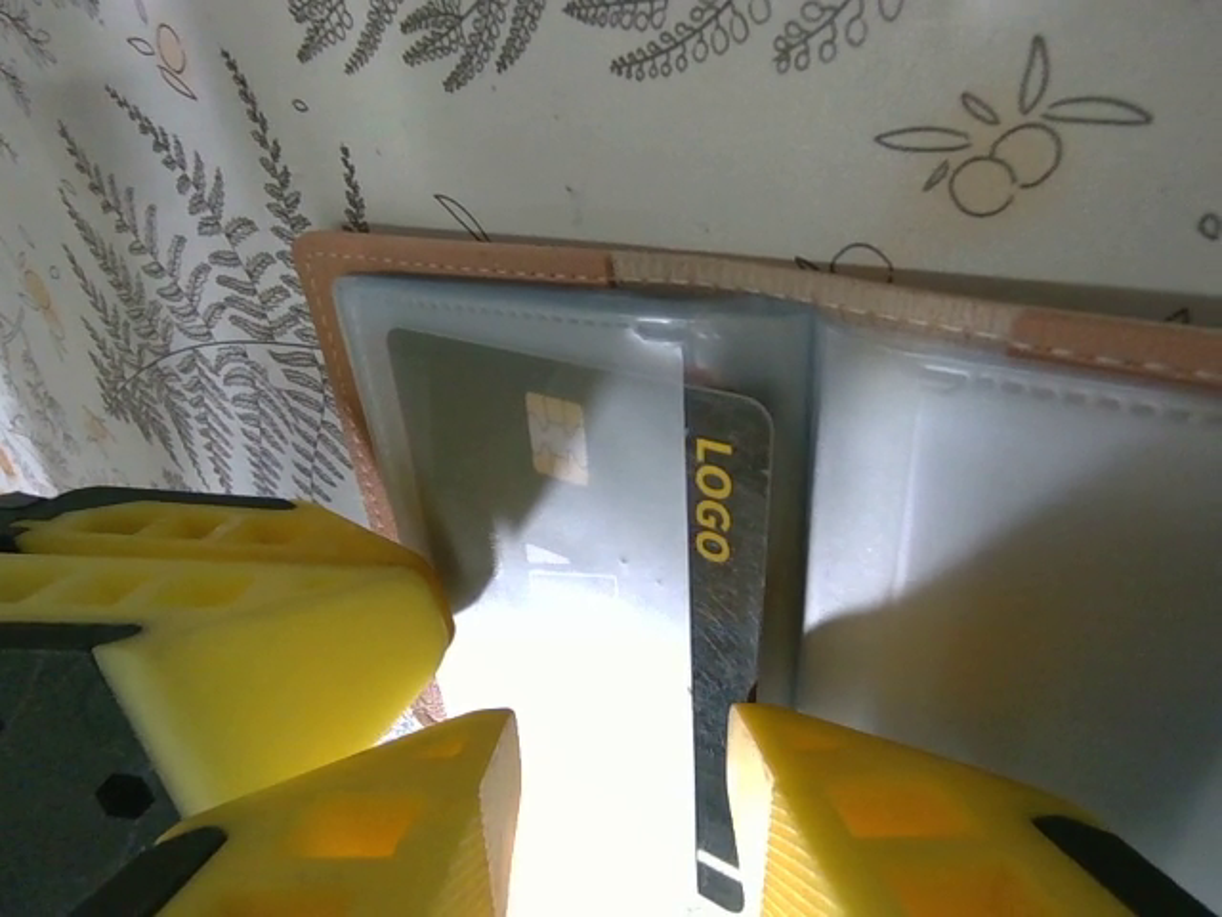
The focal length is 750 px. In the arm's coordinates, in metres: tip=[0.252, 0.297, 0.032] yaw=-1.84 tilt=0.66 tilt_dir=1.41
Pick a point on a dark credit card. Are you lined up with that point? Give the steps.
Dark credit card: pixel (730, 574)
Spot straight below the gripper: (681, 681)
Error right in the picture ≈ 0.006 m
Error up in the picture ≈ 0.021 m
Picture right, in the arm's axes = (cos(yaw), sin(yaw)) = (cos(-1.84), sin(-1.84)) = (-0.266, -0.964)
Picture up, in the arm's axes = (-sin(yaw), cos(yaw)) = (0.964, -0.266)
Move = error right * picture right + error up * picture up = 0.006 * (-0.266, -0.964) + 0.021 * (0.964, -0.266) = (0.019, -0.011) m
New position = tip + move = (0.252, 0.297) + (0.019, -0.011) = (0.271, 0.286) m
Length of the move = sqrt(0.019^2 + (-0.011)^2) = 0.022 m
Lined up (within 0.02 m)? 0.022 >= 0.02, so no
